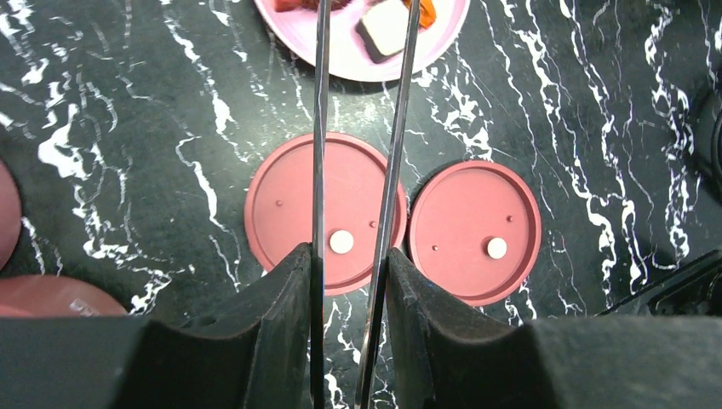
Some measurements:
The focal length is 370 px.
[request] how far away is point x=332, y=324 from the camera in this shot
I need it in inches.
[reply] I'd estimate 13.6 in.
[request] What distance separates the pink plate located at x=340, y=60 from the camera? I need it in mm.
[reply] I'd say 318 mm.
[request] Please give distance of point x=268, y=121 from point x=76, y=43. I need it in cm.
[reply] It comes to 15.6 cm.
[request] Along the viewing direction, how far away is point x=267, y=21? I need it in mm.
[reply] Approximately 291 mm.
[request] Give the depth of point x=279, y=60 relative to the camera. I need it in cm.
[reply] 32.1 cm, roughly.
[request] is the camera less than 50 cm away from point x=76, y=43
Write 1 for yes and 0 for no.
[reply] 1
